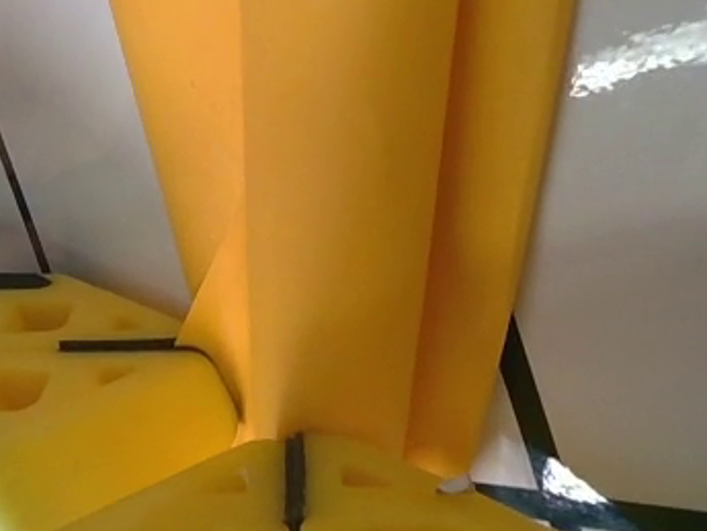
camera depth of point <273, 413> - 95 millimetres
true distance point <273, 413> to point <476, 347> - 24 millimetres
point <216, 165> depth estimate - 109 millimetres
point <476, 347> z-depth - 90 millimetres
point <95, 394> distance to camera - 107 millimetres
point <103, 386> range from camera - 109 millimetres
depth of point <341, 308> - 86 millimetres
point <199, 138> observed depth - 109 millimetres
